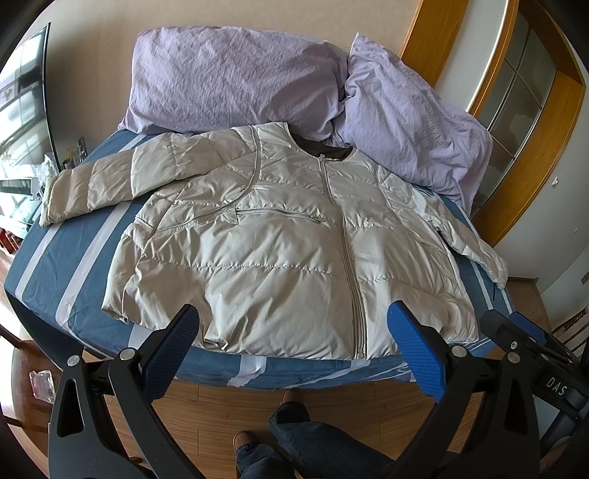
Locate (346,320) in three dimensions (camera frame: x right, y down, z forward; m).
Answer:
(0.056, 0.083, 0.230)

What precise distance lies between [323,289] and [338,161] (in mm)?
394

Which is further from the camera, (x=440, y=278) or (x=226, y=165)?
(x=226, y=165)

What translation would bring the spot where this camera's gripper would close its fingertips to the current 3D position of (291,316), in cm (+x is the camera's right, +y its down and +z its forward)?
(-0.2, 3.8, 8.7)

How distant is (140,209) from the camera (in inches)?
11.22

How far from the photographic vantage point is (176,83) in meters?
0.415

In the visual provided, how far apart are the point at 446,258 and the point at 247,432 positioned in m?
0.886

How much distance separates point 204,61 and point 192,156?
0.959 feet

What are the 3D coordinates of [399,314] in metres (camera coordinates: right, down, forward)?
(0.050, 0.035, 0.097)

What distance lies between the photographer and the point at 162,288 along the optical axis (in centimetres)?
20.9

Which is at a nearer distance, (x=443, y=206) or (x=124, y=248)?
(x=124, y=248)

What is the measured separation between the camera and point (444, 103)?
0.489 m

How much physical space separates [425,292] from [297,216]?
22.0 cm

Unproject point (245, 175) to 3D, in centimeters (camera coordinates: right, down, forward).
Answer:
(-8.6, -11.9, 39.0)

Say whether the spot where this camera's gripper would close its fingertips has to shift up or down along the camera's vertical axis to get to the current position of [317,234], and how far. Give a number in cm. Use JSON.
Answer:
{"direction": "up", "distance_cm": 4.5}

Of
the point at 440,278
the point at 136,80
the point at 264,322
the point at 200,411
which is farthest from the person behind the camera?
the point at 200,411

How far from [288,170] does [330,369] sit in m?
0.359

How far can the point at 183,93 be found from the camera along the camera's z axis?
0.433m

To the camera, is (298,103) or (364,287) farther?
(298,103)

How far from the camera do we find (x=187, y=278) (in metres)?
0.235

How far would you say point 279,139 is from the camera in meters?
0.505

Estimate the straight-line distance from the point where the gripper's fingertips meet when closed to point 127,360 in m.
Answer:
0.095

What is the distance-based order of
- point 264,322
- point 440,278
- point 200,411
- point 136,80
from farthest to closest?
point 200,411
point 136,80
point 440,278
point 264,322

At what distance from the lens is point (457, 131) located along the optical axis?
51.7 cm

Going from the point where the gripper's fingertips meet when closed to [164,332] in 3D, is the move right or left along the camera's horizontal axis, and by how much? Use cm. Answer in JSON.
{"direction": "left", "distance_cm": 5.2}

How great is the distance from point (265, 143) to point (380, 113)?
1.039 ft

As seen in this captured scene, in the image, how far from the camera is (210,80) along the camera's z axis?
0.428 m
